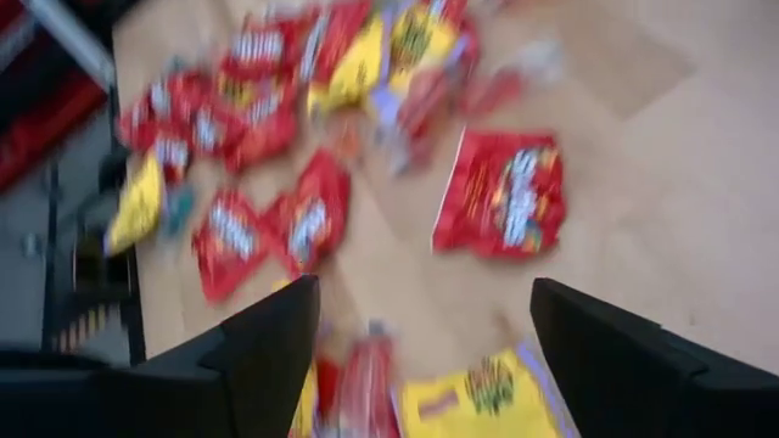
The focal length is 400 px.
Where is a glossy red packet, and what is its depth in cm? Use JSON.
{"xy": [304, 218], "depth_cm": 27.3}
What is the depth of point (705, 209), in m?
0.187
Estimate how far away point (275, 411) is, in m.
0.076
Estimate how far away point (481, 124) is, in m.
0.252
